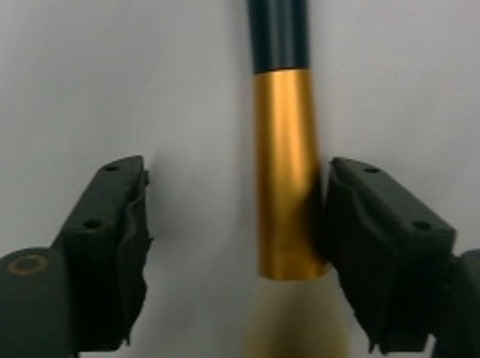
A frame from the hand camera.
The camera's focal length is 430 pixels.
Query: Is the gold ferrule at 293,261 small enough across to fit a 0.03 m opening?
a: Yes
b: No
Result: a
Query: From the image, estimate how long the gold ferrule at 293,261 really is.
a: 0.027 m
b: 0.044 m
Result: b
